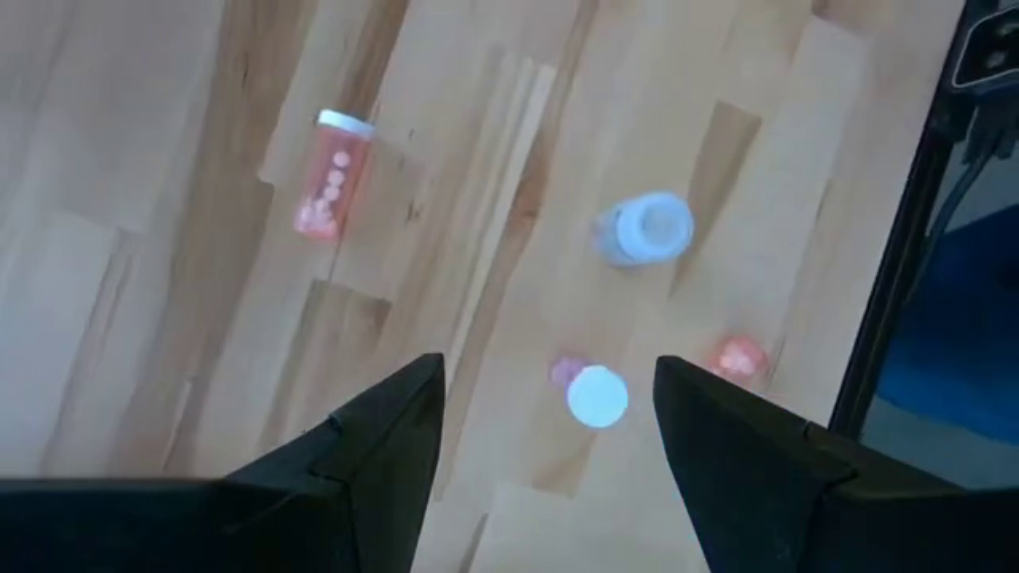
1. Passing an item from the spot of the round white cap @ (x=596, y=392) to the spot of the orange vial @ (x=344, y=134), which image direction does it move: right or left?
left
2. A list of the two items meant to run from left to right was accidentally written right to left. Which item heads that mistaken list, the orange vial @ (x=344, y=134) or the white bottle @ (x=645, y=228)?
the white bottle
